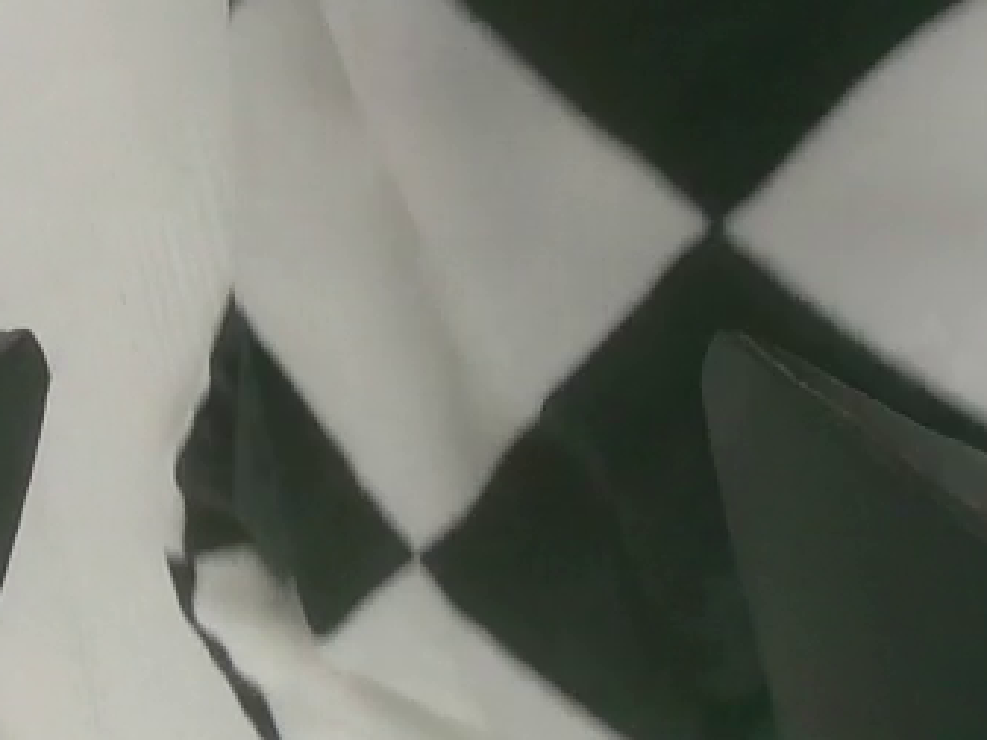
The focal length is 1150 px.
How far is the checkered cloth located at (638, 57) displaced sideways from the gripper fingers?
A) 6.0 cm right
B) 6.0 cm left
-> A)
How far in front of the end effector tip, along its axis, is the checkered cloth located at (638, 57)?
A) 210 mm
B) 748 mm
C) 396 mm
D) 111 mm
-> D)
